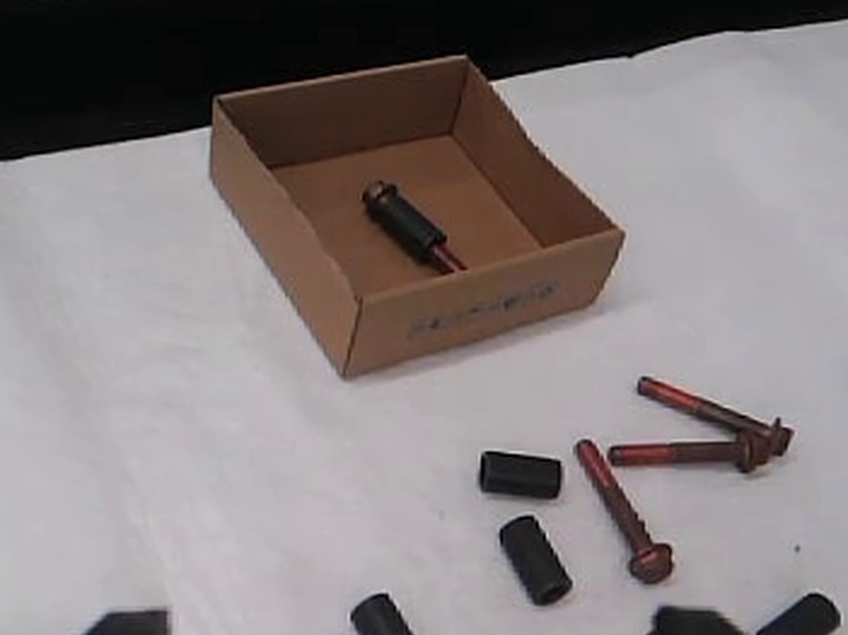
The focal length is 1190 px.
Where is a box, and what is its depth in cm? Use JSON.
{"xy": [295, 153], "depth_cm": 60.6}
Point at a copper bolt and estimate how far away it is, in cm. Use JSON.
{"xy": [747, 455], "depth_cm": 53.1}
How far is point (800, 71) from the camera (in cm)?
77.1
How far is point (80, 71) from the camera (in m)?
0.621
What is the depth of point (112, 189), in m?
0.577
